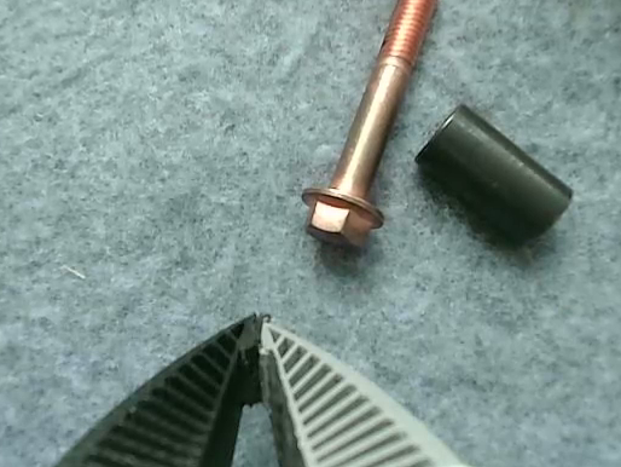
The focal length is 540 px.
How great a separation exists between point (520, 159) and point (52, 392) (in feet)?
0.42

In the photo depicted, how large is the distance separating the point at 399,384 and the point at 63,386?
84 millimetres

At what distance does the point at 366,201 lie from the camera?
0.13 meters

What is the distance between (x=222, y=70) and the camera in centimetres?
14.6

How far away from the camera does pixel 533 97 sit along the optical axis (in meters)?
0.15

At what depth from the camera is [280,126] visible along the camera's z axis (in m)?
0.14

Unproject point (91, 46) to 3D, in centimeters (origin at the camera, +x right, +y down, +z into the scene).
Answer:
(-5.9, -5.0, 14.6)

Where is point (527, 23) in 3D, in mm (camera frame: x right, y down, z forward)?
(58, -56, 150)

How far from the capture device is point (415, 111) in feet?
0.48

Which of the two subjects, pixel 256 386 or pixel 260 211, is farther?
pixel 260 211

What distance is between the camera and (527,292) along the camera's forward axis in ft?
0.46

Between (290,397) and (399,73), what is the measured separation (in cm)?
8.5

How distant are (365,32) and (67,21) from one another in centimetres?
8.1

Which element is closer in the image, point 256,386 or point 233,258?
point 256,386

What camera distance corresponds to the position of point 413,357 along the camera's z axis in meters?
0.14

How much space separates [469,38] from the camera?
149mm

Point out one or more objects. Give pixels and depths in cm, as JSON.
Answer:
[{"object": "black sleeve", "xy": [495, 174], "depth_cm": 12.9}, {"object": "copper bolt", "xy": [372, 127], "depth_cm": 13.5}]
